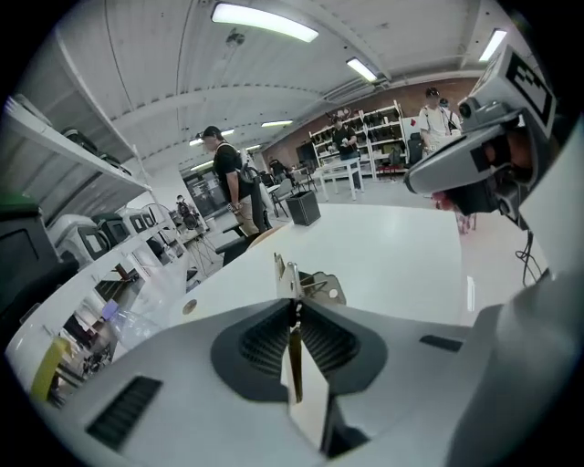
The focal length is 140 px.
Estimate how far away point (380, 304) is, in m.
0.197
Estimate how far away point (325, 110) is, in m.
3.468
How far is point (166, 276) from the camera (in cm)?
93.6
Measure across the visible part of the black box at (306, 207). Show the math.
Physical span ~ 11.2 cm
Edge pixels: (290, 213), (317, 204)
Span in the image = sqrt((317 - 290)**2 + (213 - 204)**2) = 28 px
